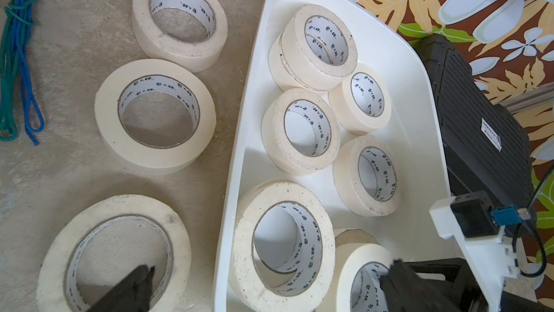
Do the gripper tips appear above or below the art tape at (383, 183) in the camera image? The gripper tips appear below the art tape at (383, 183) in the camera image.
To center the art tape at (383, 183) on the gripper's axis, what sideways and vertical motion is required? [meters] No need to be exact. Move the gripper 0.18 meters right and 0.16 meters down.
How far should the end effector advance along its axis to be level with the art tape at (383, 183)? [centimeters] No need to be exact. About 27 centimeters, forward only.
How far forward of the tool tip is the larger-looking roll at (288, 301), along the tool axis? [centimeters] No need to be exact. The larger-looking roll at (288, 301) is 8 centimeters ahead.
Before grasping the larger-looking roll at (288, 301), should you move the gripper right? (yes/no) Yes.
